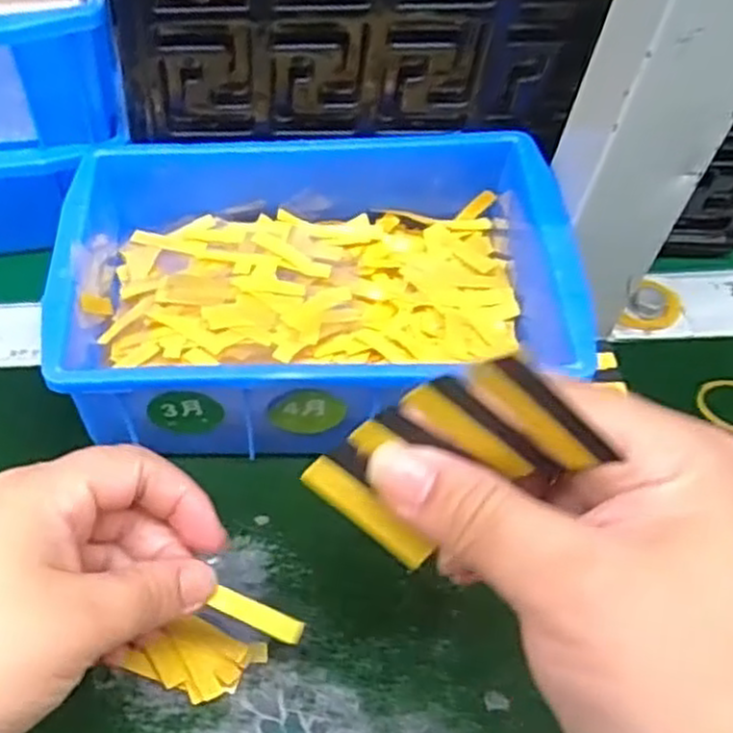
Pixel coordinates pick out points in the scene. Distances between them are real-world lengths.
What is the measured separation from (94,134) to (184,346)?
11.5 centimetres

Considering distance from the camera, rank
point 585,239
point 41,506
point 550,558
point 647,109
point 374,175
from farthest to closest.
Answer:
point 374,175 → point 585,239 → point 647,109 → point 41,506 → point 550,558

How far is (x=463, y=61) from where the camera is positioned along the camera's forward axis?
33.3 cm

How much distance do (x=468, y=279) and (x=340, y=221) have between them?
6.9 centimetres

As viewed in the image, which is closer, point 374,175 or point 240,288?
point 240,288

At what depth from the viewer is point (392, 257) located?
35.4 cm

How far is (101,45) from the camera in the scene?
313mm

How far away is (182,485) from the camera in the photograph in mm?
230

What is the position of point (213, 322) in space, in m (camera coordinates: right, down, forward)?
(-0.064, -0.018, 0.309)

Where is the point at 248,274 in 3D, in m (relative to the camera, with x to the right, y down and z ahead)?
(-0.053, -0.040, 0.332)

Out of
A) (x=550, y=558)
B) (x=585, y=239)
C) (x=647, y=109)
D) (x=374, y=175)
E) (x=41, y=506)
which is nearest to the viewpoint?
(x=550, y=558)

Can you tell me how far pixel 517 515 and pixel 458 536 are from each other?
14mm

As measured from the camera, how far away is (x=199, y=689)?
0.245 m

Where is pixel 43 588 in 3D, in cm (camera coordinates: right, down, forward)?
(-8.5, 5.8, 18.3)

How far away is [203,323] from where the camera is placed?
309mm

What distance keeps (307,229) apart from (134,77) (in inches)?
3.93

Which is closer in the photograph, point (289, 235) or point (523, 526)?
point (523, 526)

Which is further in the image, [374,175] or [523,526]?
[374,175]

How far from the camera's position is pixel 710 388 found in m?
0.364

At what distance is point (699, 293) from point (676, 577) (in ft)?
0.885

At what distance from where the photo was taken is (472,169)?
0.363 m

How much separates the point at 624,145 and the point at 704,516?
0.170 meters

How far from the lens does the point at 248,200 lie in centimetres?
36.7
